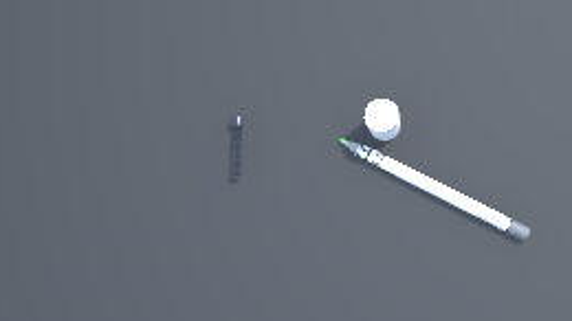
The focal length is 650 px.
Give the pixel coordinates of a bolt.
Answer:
(236, 144)

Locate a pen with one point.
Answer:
(438, 190)

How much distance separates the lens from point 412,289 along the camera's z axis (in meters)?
0.397

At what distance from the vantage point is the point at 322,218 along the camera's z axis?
0.414 meters

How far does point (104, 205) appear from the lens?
44.7cm

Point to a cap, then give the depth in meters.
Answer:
(383,119), 0.383 meters

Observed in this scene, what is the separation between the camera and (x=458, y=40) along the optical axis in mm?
412

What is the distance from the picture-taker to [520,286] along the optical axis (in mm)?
385
